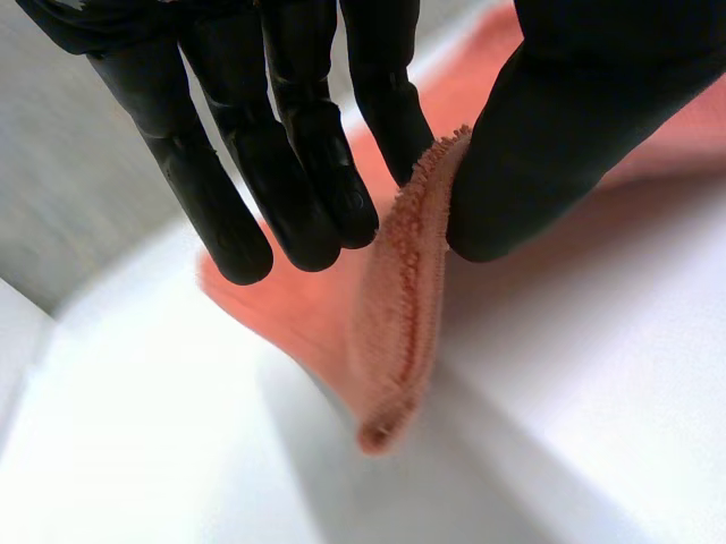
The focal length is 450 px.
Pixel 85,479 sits 0.297m from the camera.
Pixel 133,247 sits 0.651m from the camera.
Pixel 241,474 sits 0.245m from the camera.
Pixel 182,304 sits 0.444m from the camera.
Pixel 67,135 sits 0.568m from the camera.
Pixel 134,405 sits 0.343m from the camera.
